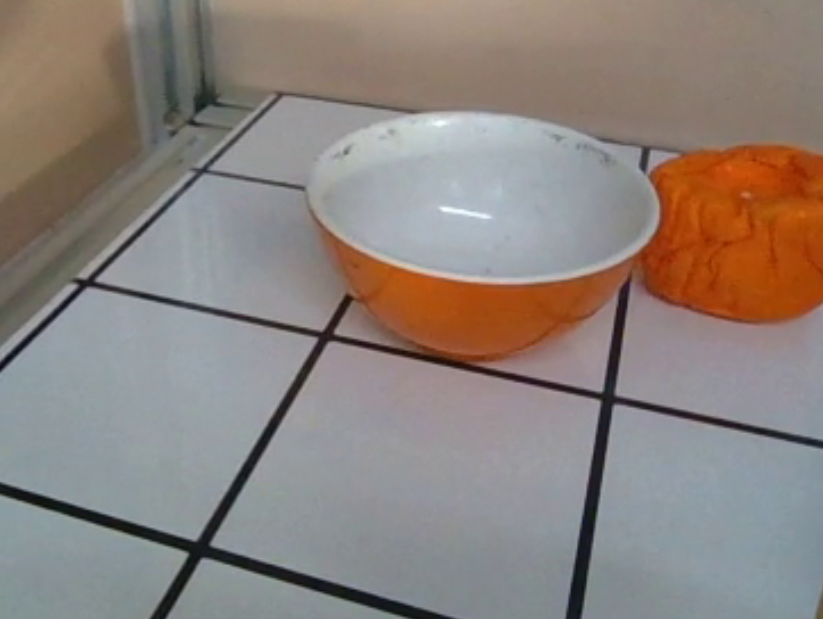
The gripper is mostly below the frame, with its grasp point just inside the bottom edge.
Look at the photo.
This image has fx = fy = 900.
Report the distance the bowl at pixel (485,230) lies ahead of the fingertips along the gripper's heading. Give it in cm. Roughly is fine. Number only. 24
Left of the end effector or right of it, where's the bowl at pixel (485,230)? right
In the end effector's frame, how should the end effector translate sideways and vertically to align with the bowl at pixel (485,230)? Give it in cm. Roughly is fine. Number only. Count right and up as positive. [5, -6]
